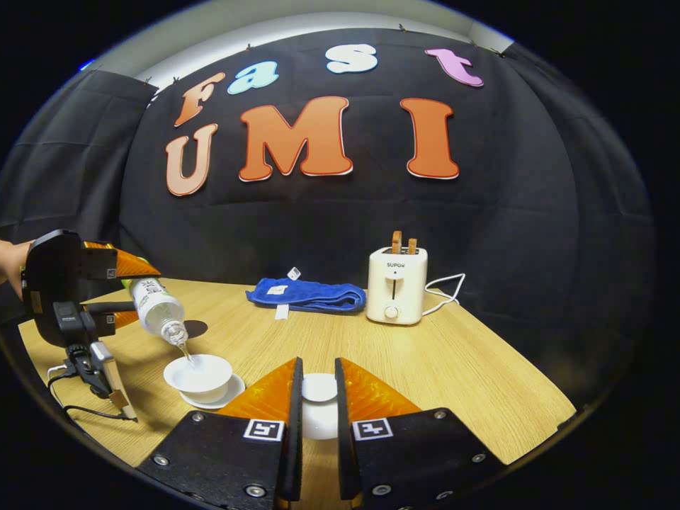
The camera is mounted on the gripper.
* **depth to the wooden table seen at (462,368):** 0.259 m.
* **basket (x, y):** Basket not found.
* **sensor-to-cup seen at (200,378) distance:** 0.170 m.
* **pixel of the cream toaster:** (397,285)
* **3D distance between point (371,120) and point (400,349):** 0.647 m.
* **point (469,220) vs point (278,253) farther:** Point (278,253).
